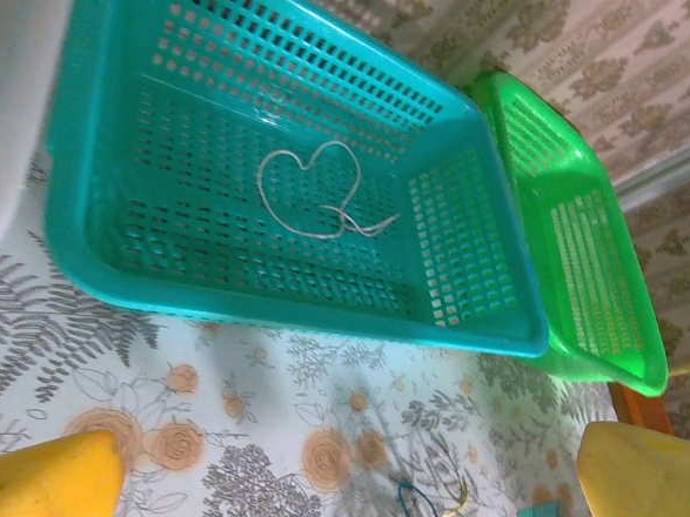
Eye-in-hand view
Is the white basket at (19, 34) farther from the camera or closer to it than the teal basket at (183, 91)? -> Closer.
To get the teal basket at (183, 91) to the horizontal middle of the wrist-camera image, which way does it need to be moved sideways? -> Right.
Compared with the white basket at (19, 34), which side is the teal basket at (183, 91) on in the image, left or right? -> Right.
